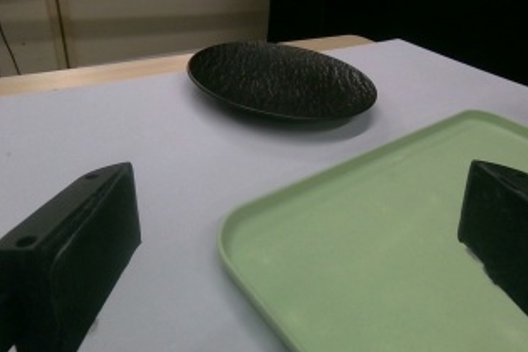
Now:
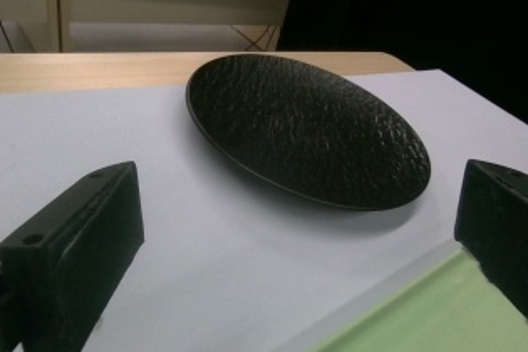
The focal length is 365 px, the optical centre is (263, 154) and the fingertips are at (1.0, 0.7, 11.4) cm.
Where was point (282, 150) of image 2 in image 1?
[262, 99]
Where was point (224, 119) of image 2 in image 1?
[218, 84]
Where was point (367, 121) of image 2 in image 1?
[329, 75]
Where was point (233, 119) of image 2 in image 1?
[224, 84]
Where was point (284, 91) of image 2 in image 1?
[262, 65]
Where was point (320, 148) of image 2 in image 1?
[292, 95]
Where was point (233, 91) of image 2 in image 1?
[222, 68]
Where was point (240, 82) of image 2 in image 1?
[227, 62]
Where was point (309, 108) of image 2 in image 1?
[282, 73]
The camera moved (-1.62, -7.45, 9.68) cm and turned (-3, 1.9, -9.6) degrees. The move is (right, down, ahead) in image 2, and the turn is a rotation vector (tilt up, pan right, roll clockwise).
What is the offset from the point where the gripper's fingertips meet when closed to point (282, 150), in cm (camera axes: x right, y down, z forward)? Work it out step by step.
Same point in image 1: (262, 99)
Lens distortion: small
With the camera's turn undone = (262, 99) rotated by (3, -1.9, 9.6) degrees = (261, 79)
Shift in y = 79 - 150 = -71 px
Pixels from centre = 79 - 154 = -75 px
Depth = (focal length * move down - pixels from centre * move ahead) / shift = (365 * (-7.45) - (-75) * 9.68) / (-71) = (-2719.25 - (-726)) / (-71) = -1993.25 / (-71) = 28.1 cm
Right of the camera = (x - centre x) * depth / focal length = (282 - 263) * 28.1 / 365 = 1.5 cm
Down from the camera = (y - centre y) * depth / focal length = (150 - 154) * 28.1 / 365 = -0.3 cm
From the fingertips = (right, down, depth) - fingertips = (1.5, -0.3, 28.1) - (1.0, 0.7, 11.4) = (0.5, -1.0, 16.7) cm
Between the fingers? no
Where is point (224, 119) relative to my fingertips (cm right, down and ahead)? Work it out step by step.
Same point in image 1: (218, 84)
Lens distortion: small
With the camera's turn undone = (218, 84) rotated by (3, -1.9, 9.6) degrees = (219, 56)
Shift in y = 56 - 119 = -63 px
Pixels from centre = 56 - 154 = -98 px
Depth = (focal length * move down - pixels from centre * move ahead) / shift = (365 * (-7.45) - (-98) * 9.68) / (-63) = (-2719.25 - (-948.64)) / (-63) = -1770.61 / (-63) = 28.1 cm
Right of the camera = (x - centre x) * depth / focal length = (224 - 263) * 28.1 / 365 = -3.0 cm
Down from the camera = (y - centre y) * depth / focal length = (119 - 154) * 28.1 / 365 = -2.7 cm
From the fingertips = (right, down, depth) - fingertips = (-3.0, -2.7, 28.1) - (1.0, 0.7, 11.4) = (-4.0, -3.4, 16.7) cm
Between the fingers? no
